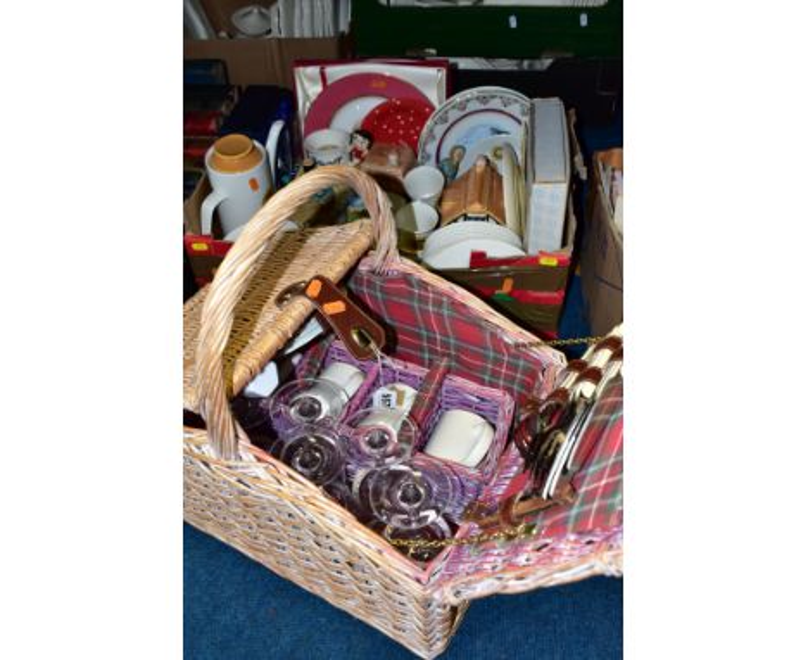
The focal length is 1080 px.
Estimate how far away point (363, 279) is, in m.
1.854
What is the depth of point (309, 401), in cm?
177.9
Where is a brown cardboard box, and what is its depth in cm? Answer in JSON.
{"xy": [603, 254], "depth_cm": 204.0}
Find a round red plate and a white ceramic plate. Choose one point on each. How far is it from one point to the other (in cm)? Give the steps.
Round red plate: pixel (353, 92), depth ≈ 229.2 cm
White ceramic plate: pixel (472, 121), depth ≈ 221.9 cm
Difference across the image ≈ 25.9 cm
Depth difference = 229.2 - 221.9 = 7.3 cm
Straight-line distance = √(difference across the image² + depth difference²) = √(25.9² + 7.3²) = 26.9 cm
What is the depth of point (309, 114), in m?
2.309
